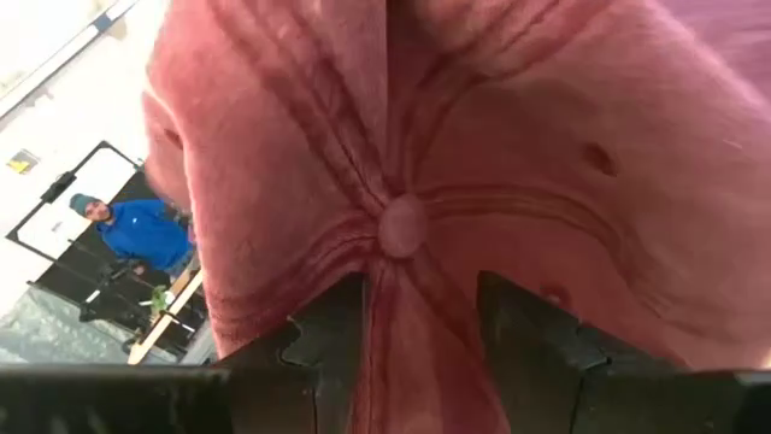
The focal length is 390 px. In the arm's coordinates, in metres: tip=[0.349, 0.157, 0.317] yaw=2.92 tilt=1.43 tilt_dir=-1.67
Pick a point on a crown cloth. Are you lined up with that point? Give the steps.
Crown cloth: at (410, 301)
Where the gripper would land if lowered vertically: (425, 288)
Gap right in the image ≈ -0.004 m
Gap up in the image ≈ -0.004 m
Image right, in the arm's axes = (cos(yaw), sin(yaw)) = (cos(2.92), sin(2.92)) = (-0.976, 0.220)
Image up, in the arm's axes = (-sin(yaw), cos(yaw)) = (-0.220, -0.976)
Move = gap right × image right + gap up × image up = -0.004 × (-0.976, 0.220) + (-0.004) × (-0.220, -0.976) = (0.005, 0.003) m
Target = tip + move = (0.349, 0.157) + (0.005, 0.003) = (0.354, 0.160) m
Length of the move = √(0.005² + 0.003²) = 0.006 m
Lined up (within 0.02 m)? 0.006 < 0.02, so yes
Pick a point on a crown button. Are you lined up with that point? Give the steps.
Crown button: at (401, 226)
Where the gripper would land if lowered vertically: (425, 288)
Gap right in the image ≈ 0.006 m (measured in the arm's xy plane; from this camera angle, the point appears left of the landing spot)
Gap up in the image ≈ 0.005 m
Image right, in the arm's axes = (cos(yaw), sin(yaw)) = (cos(2.92), sin(2.92)) = (-0.976, 0.220)
Image up, in the arm's axes = (-sin(yaw), cos(yaw)) = (-0.220, -0.976)
Move = gap right × image right + gap up × image up = 0.006 × (-0.976, 0.220) + 0.005 × (-0.220, -0.976) = (-0.007, -0.004) m
Target = tip + move = (0.349, 0.157) + (-0.007, -0.004) = (0.342, 0.153) m
Length of the move = √((-0.007)² + (-0.004)²) = 0.008 m
Lined up (within 0.02 m)? 0.008 < 0.02, so yes
